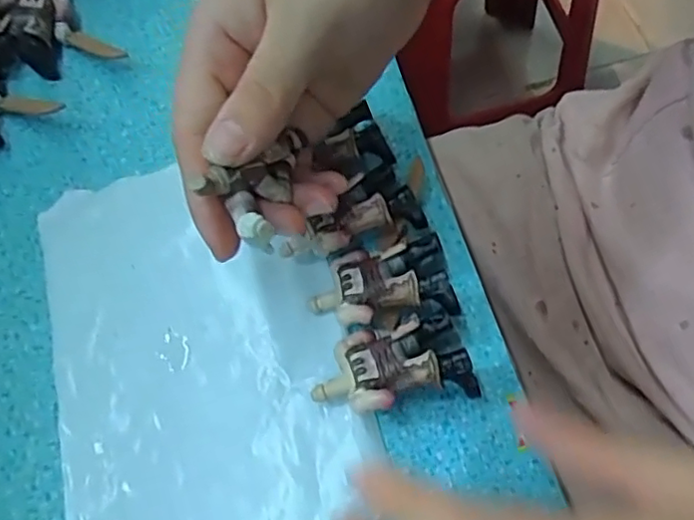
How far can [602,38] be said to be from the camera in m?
1.221

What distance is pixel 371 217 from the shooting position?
0.258 m

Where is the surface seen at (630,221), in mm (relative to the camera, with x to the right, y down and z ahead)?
(170, -23, 359)

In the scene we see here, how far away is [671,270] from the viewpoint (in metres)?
0.327

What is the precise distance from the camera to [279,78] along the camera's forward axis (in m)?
0.204

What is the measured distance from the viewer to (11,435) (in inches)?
9.88

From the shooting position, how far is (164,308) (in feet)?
0.881

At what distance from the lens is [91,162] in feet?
1.019

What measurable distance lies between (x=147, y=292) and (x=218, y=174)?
0.091 m

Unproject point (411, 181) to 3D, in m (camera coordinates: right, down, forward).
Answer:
(0.029, -0.034, 0.270)

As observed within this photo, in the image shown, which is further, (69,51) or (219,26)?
(69,51)

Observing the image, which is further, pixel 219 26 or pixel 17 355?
pixel 17 355

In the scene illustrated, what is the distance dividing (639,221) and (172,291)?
0.264 m

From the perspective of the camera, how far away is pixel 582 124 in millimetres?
415

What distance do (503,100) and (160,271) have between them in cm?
110.0

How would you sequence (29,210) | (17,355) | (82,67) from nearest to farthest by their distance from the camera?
(17,355), (29,210), (82,67)

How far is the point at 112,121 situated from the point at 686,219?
1.013 ft

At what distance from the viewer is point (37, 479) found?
242 mm

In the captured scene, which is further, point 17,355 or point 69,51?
point 69,51

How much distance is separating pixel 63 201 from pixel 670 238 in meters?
0.315

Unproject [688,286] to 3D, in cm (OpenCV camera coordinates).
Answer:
(18.3, 1.4, 31.8)

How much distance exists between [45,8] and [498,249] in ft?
0.979

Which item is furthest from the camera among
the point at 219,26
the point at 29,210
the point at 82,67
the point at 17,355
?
the point at 82,67
